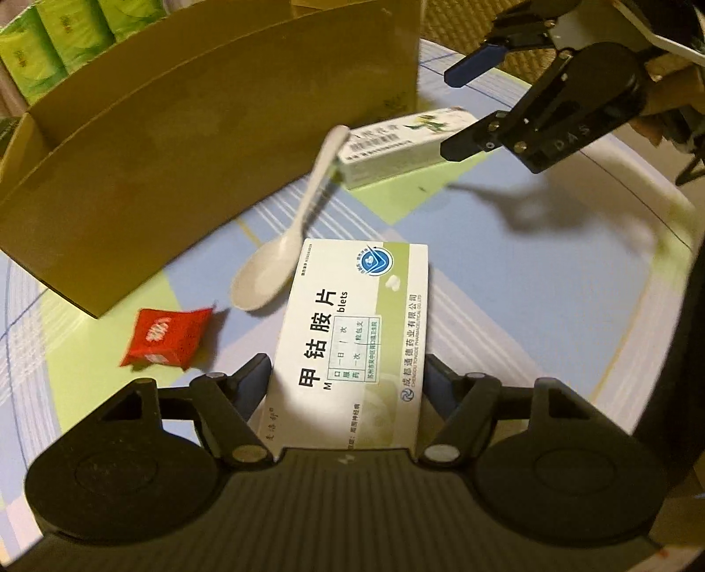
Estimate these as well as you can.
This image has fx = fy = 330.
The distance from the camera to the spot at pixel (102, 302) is 19.2 cm.
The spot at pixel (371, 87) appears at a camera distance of 22.1 cm.
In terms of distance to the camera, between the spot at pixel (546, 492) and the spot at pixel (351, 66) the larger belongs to the spot at pixel (351, 66).
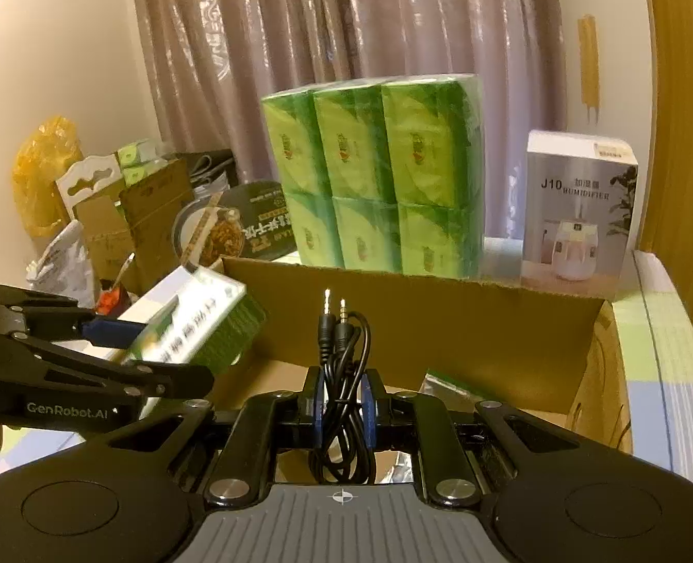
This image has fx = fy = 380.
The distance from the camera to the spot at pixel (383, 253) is 45.7 cm.
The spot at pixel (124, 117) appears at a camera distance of 156.1 cm.
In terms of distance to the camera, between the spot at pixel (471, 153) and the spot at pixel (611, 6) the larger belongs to the spot at pixel (611, 6).
